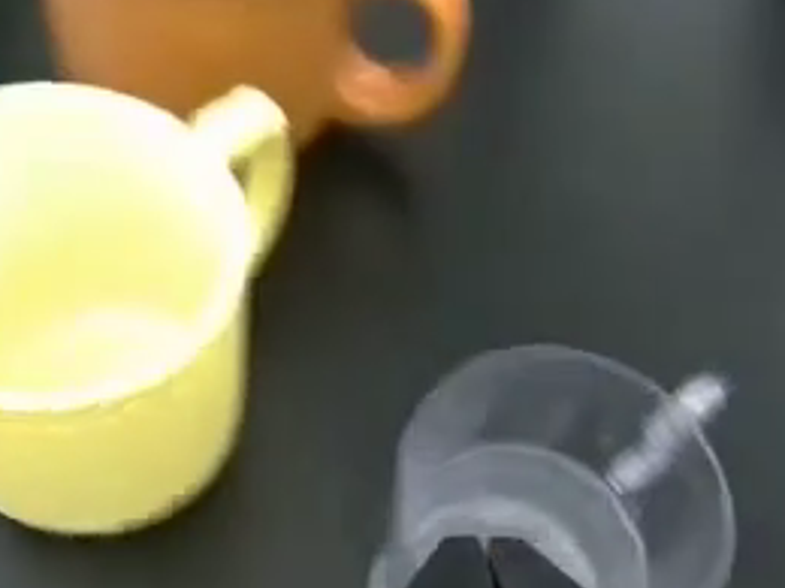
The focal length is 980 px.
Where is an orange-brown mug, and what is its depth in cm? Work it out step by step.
Location: (185, 28)
Endpoints: (44, 0), (465, 38)
Size in pixels = sqrt((465 - 44)^2 + (38 - 0)^2) = 423 px
Physical size: about 12.7 cm
Depth = focal length * physical size / size in pixels = 980 * 12.7 / 423 = 29.4 cm
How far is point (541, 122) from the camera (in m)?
0.366
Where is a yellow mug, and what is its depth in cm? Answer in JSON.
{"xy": [49, 218], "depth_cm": 24.6}
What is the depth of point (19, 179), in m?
0.233
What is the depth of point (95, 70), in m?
0.303
